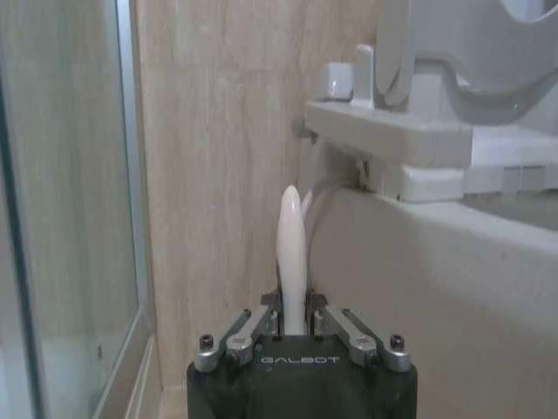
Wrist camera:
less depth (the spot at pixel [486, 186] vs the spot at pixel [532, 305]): The spot at pixel [532, 305].
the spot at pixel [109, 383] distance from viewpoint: 17.3 inches.
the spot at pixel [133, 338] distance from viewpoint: 20.9 inches.
